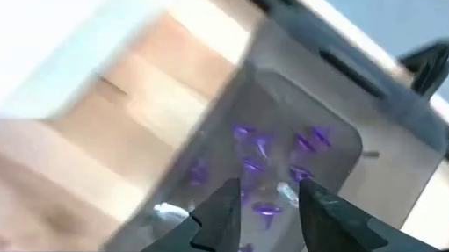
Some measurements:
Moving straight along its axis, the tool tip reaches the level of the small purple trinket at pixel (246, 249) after 9.6 centimeters.
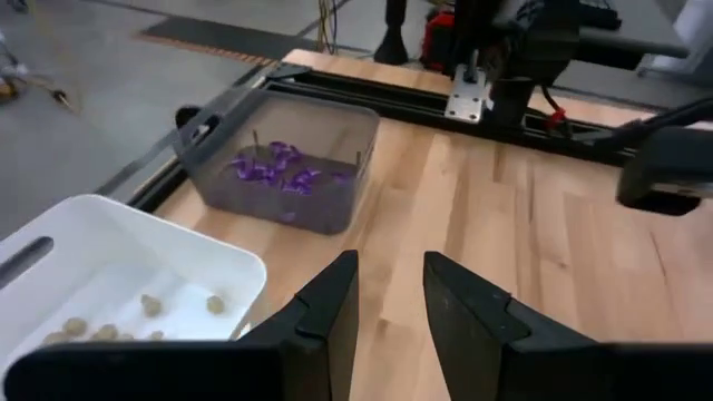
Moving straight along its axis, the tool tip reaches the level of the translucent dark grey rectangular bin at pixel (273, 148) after 37.3 centimeters.
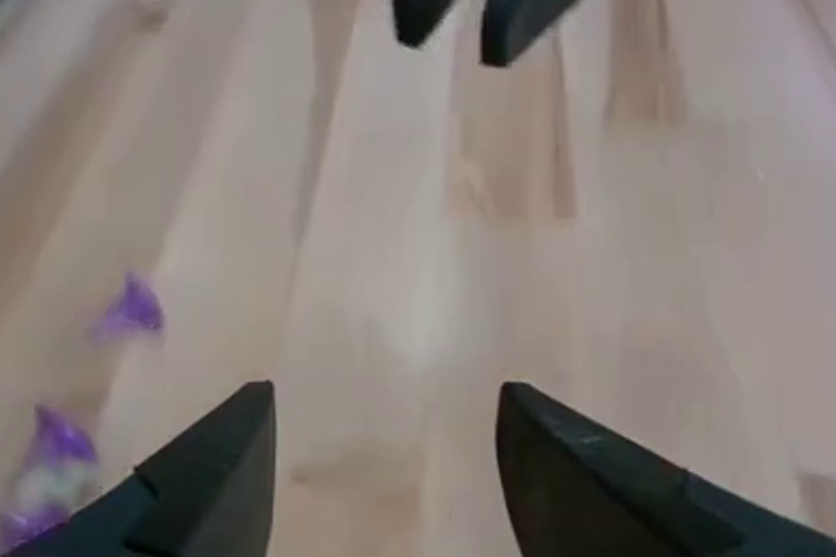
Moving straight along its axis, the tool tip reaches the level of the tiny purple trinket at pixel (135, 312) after 10.4 centimeters.
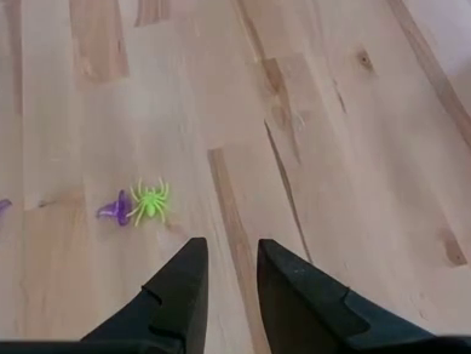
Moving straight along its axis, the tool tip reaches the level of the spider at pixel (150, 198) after 14.6 centimeters.
